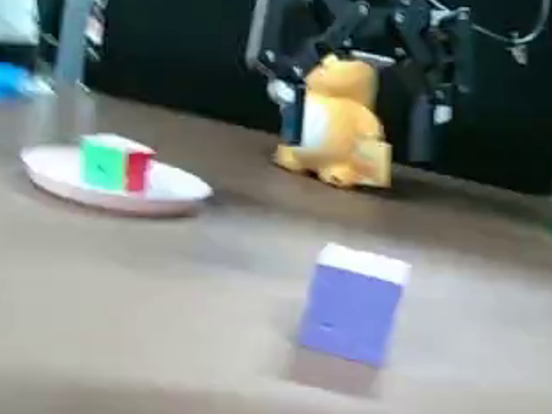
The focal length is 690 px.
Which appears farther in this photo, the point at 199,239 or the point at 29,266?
the point at 199,239

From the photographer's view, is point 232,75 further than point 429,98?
Yes

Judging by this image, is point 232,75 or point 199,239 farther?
point 232,75

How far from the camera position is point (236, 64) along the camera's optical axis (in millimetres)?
1565

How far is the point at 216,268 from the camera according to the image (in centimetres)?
59.2

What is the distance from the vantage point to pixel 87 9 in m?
1.510

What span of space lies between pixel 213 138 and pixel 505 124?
720mm

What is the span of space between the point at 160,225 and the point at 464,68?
317mm

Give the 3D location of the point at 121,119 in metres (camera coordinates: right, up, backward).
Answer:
(-0.265, 0.151, -1.283)

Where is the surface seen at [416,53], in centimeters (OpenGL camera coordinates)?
(11.5, 12.4, -55.6)

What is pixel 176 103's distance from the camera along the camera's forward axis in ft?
5.196

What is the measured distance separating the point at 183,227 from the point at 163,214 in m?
0.037

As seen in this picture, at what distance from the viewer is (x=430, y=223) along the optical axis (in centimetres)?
97.8

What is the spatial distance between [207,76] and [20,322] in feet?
3.941

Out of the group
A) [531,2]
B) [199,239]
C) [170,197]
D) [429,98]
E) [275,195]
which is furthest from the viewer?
[531,2]

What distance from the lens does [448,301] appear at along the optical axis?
2.062 ft

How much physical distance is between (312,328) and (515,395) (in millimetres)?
148

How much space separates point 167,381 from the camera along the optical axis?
15.13 inches

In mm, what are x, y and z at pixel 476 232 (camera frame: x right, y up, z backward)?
(301, -38, -998)

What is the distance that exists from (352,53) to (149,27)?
3.475ft

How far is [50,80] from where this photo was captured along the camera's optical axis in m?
1.554

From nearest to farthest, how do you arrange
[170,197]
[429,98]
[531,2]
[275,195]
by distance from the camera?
[429,98] → [170,197] → [275,195] → [531,2]

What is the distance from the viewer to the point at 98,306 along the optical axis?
1.525 feet
